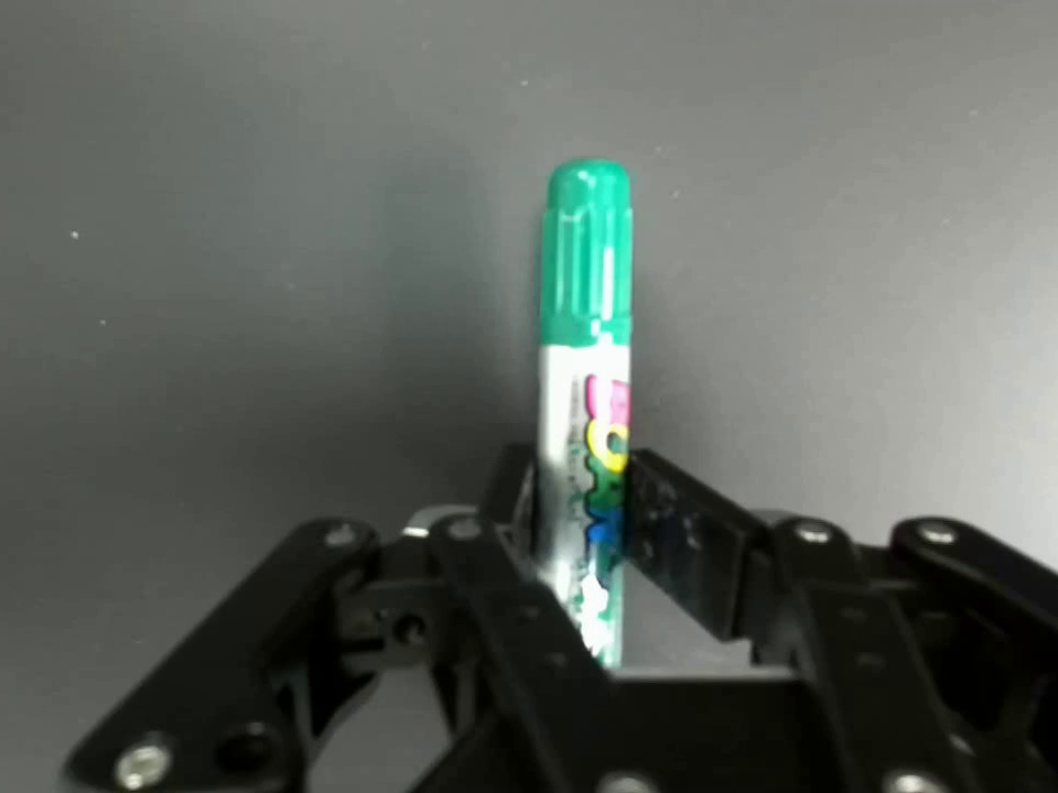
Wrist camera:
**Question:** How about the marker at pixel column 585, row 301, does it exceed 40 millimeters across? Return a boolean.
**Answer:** false

